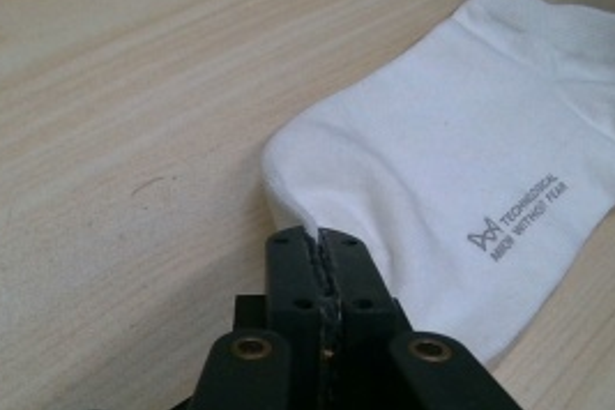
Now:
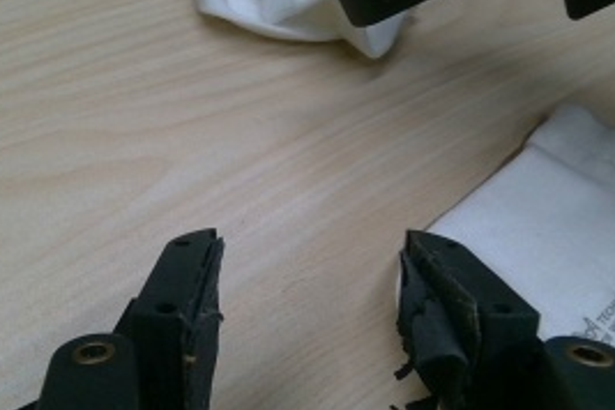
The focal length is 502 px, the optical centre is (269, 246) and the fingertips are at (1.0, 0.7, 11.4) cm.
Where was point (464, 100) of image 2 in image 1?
out of view
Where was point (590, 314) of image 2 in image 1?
[493, 214]
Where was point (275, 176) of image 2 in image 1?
[140, 56]
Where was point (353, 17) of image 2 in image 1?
out of view
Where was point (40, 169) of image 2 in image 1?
out of view
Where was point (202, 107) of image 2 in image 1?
out of view
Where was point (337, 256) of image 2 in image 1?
[207, 152]
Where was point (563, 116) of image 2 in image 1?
out of view
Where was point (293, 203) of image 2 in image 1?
[159, 89]
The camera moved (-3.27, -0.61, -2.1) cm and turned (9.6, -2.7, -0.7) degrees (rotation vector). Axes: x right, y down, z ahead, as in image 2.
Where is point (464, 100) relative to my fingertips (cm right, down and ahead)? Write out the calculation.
Same point in image 1: out of view, so can't triangulate
Depth by eye ≈ 22.2 cm
Right of the camera = (x - centre x) · depth / focal length = (464 - 269) · 22.2 / 502 = 8.6 cm
Down from the camera = (y - centre y) · depth / focal length = (100 - 246) · 22.2 / 502 = -6.5 cm
From the fingertips = (right, down, depth) - fingertips = (8.6, -6.5, 22.2) - (1.0, 0.7, 11.4) = (7.6, -7.2, 10.8) cm
Would closing now pinch that exact spot? no
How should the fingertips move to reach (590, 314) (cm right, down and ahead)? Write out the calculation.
Same point in image 1: (493, 214)
Lens distortion: small
Corrected for the turn = (493, 214) rotated by (-9.6, 2.7, 0.7) degrees = (523, 302)
Parallax in x = 523 - 590 = -67 px
Pixels from centre = 523 - 269 = 254 px
Depth = (focal length · move right - pixels from centre · move ahead) / parallax = (502 · (-3.27) - 254 · (-2.1)) / (-67) = (-1641.54 - (-533.4)) / (-67) = -1108.14 / (-67) = 16.5 cm
Right of the camera = (x - centre x) · depth / focal length = (590 - 269) · 16.5 / 502 = 10.6 cm
Down from the camera = (y - centre y) · depth / focal length = (314 - 246) · 16.5 / 502 = 2.2 cm
From the fingertips = (right, down, depth) - fingertips = (10.6, 2.2, 16.5) - (1.0, 0.7, 11.4) = (9.6, 1.5, 5.1) cm
Would closing now pinch that exact spot? no
